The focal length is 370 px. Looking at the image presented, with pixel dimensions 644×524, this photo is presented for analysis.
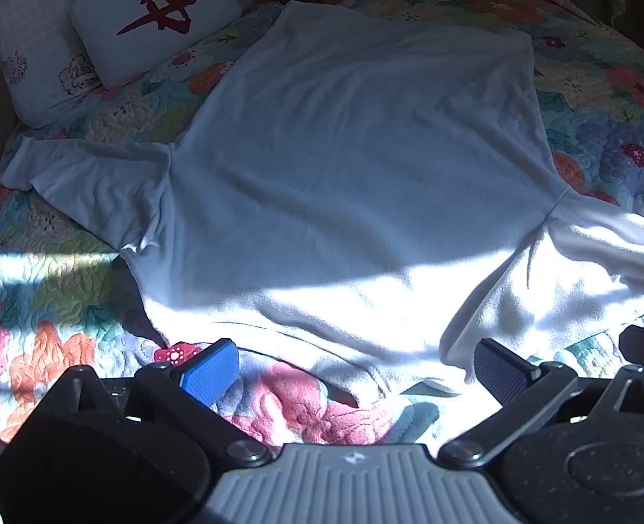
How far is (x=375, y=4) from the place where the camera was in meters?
0.622

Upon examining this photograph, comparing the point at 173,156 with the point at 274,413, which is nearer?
the point at 274,413

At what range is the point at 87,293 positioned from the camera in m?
0.374

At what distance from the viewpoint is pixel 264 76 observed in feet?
1.712

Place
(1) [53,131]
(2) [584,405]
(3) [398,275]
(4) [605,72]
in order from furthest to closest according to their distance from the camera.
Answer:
(1) [53,131]
(4) [605,72]
(3) [398,275]
(2) [584,405]

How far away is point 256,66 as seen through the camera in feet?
1.766

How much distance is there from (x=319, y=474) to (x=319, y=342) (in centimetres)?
24.5

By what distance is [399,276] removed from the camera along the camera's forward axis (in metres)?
0.315

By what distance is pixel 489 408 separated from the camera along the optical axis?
24.2cm

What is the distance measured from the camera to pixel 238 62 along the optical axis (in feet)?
1.762

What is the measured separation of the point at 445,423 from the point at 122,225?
409mm

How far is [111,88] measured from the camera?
24.22 inches

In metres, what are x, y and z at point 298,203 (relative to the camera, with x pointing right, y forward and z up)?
(-0.024, 0.379, 0.059)

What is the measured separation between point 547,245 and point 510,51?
1.298 feet

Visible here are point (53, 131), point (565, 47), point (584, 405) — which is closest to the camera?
point (584, 405)

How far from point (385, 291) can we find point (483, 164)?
7.32 inches

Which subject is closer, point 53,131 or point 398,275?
point 398,275

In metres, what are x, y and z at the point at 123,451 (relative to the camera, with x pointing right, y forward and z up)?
(-0.038, 0.056, -0.035)

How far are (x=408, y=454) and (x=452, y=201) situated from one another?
323mm

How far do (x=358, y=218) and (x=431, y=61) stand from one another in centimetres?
32.2

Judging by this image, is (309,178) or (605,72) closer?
(309,178)

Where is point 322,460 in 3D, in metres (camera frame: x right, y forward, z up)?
(0.000, 0.059, -0.035)

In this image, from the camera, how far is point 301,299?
0.317m
